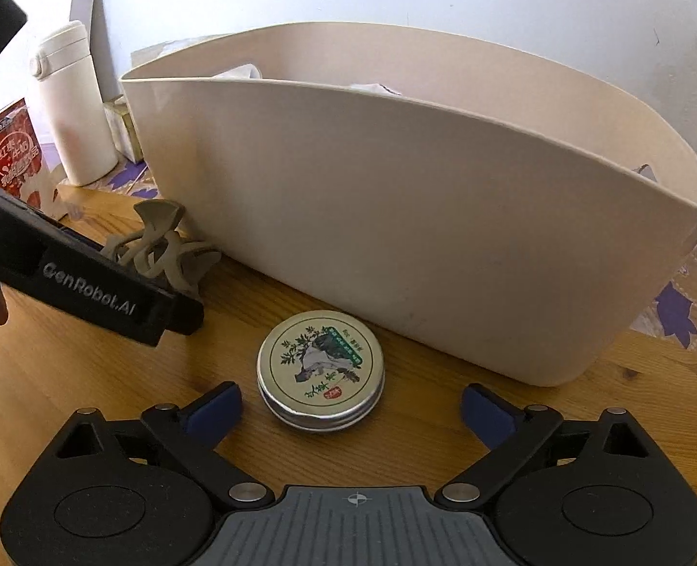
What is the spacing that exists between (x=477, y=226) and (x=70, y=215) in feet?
1.10

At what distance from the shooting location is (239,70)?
23.0 cm

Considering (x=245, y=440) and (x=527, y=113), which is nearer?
(x=245, y=440)

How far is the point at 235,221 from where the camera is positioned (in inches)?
6.28

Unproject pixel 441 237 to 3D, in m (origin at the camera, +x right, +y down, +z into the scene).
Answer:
(0.028, -0.014, 0.106)

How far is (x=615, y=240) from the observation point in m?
0.07

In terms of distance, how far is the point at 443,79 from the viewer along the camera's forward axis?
229 mm

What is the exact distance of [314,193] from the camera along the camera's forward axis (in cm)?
12.0

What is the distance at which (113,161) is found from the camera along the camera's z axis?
0.30 metres

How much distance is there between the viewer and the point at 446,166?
87mm

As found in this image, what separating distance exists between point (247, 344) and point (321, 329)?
4.5 cm

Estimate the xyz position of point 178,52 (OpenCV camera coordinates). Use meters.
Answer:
(-0.110, -0.150, 0.178)

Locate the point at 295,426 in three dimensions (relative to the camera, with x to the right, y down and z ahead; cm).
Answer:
(-2.1, 5.6, 13.1)

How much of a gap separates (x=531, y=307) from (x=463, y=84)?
0.20 metres

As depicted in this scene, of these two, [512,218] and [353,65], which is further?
[353,65]

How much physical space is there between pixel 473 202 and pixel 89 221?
0.30 meters

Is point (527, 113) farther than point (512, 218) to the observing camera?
Yes

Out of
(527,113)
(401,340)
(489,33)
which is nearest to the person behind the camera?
(401,340)

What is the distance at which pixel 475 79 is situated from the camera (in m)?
0.22

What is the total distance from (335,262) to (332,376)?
45 millimetres

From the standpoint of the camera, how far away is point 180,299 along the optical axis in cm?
14.8

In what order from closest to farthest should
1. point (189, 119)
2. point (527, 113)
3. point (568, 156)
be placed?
point (568, 156)
point (189, 119)
point (527, 113)

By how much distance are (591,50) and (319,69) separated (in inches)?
9.34
